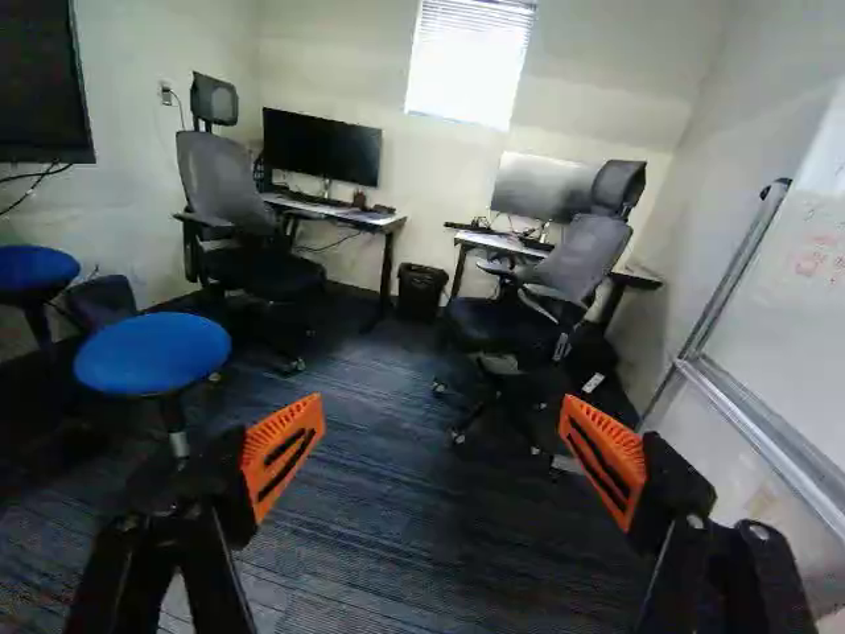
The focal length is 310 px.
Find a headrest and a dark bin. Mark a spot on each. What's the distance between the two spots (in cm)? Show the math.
Headrest: at (213, 95), depth ≈ 132.9 cm
Dark bin: at (420, 283), depth ≈ 235.5 cm
Difference in the image plane ≈ 107.7 cm
Depth difference = 235.5 - 132.9 = 102.6 cm
Total distance = sqrt(difference in the image plane^2 + depth difference^2) = sqrt(107.7^2 + 102.6^2) = 148.7 cm
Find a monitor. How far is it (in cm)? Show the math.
Position in the image: (336, 151)
Edges: (265, 137), (379, 158)
Size in the image = sqrt((379 - 265)^2 + (158 - 137)^2) = 116 px
Physical size ≈ 79.2 cm
Depth = focal length * physical size / size in the image = 310 * 79.2 / 116 = 211.7 cm
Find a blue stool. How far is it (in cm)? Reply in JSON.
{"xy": [153, 355], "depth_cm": 76.9}
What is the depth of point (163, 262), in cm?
188.0
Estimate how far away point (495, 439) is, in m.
1.501
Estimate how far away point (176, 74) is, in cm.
164.3
